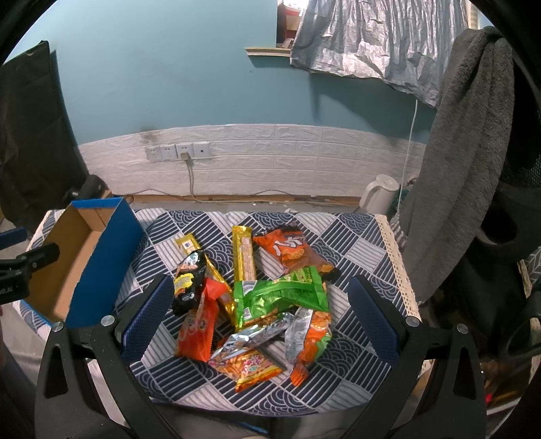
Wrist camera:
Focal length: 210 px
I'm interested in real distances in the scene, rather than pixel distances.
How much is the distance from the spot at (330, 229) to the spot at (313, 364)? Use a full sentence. The spot at (330, 229) and the spot at (313, 364) sit about 297 millimetres from each other.
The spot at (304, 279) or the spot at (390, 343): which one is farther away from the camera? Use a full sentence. Between the spot at (304, 279) and the spot at (390, 343), the one lying at greater depth is the spot at (304, 279).
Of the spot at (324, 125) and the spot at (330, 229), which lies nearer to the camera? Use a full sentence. Of the spot at (324, 125) and the spot at (330, 229), the one in front from the camera's view is the spot at (330, 229).
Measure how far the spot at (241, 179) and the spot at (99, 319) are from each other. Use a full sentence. Going straight from the spot at (241, 179) to the spot at (99, 319) covers 852 millimetres.
